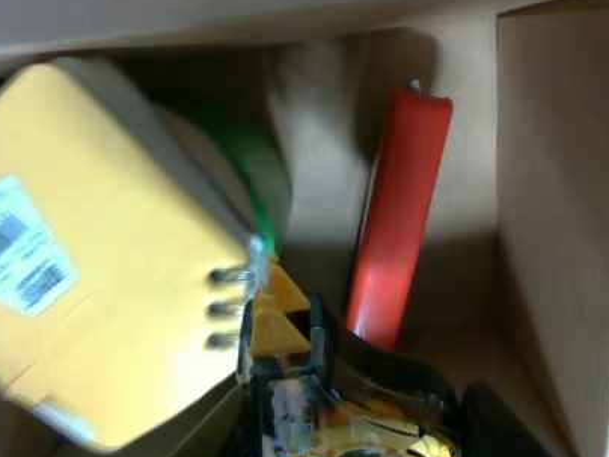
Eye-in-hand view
The spot at (39, 64) is it farther from camera than the spot at (433, 85)? Answer yes or no.
no
Quick one: the spot at (174, 9) nearer the lens than the spot at (498, 195)? Answer yes or no.
yes
Pick the farther one: the spot at (112, 400) or the spot at (537, 420).
the spot at (537, 420)
What distance separates the spot at (311, 109) from the camera (mm)?
191 mm
